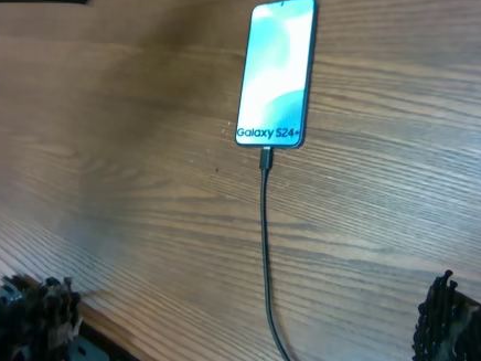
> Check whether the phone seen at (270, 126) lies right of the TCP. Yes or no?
yes
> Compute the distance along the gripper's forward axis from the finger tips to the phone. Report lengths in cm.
27.8 cm
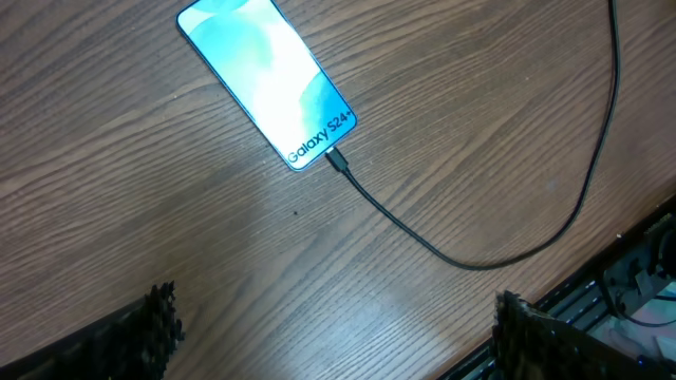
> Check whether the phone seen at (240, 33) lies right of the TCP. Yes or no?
no
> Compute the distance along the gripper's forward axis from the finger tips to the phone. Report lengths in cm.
23.7 cm
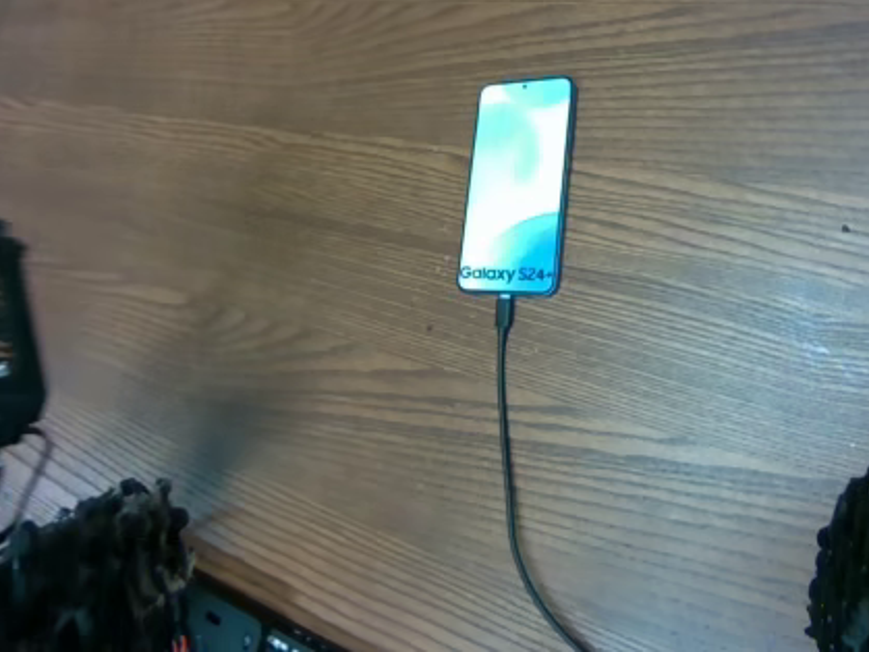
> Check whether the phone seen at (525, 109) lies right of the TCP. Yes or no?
yes
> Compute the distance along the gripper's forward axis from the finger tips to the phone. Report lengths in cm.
42.3 cm
